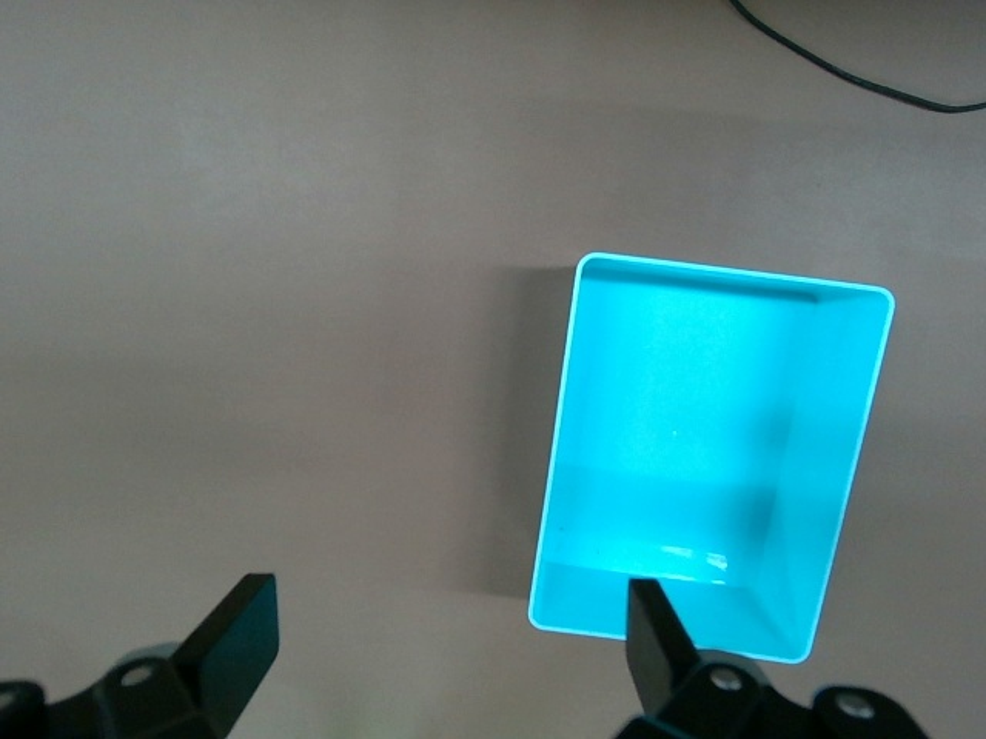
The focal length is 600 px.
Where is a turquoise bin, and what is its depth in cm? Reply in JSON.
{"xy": [717, 393], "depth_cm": 53.7}
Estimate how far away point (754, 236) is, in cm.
51.7
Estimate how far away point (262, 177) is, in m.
0.53
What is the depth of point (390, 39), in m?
0.51
